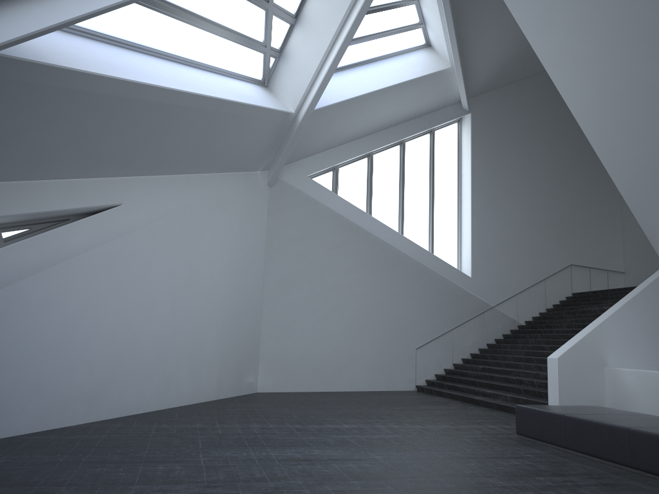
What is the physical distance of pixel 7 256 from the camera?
25.2 feet

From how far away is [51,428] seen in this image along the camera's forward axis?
27.1 ft

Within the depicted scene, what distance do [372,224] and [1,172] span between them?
37.1 feet

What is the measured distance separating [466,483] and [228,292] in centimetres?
854

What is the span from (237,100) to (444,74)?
27.6ft

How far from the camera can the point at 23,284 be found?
7.82m

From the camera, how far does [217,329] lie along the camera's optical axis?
12970mm

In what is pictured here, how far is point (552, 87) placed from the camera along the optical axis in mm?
22728

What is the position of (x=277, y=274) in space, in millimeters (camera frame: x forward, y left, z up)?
(15666, 1440, -751)

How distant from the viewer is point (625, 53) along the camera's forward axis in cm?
1034

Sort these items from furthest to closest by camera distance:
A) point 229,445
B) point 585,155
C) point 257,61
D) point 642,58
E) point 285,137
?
point 585,155 > point 285,137 > point 257,61 > point 642,58 > point 229,445

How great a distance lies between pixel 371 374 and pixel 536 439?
8853 mm

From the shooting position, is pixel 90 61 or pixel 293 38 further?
pixel 293 38

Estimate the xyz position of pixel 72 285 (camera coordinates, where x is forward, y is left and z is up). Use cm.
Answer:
(870, 392, -59)

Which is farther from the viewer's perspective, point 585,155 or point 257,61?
point 585,155

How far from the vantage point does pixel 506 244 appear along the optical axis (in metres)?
20.4

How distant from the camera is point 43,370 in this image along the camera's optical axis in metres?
8.13

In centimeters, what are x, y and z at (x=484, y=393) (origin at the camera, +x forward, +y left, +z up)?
(1429, -389, -367)

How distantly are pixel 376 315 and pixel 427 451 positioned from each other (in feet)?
31.0

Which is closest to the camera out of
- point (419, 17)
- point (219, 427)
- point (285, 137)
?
point (219, 427)

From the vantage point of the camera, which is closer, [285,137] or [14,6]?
[14,6]

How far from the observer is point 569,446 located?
7.48 meters

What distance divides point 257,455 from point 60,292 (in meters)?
3.91
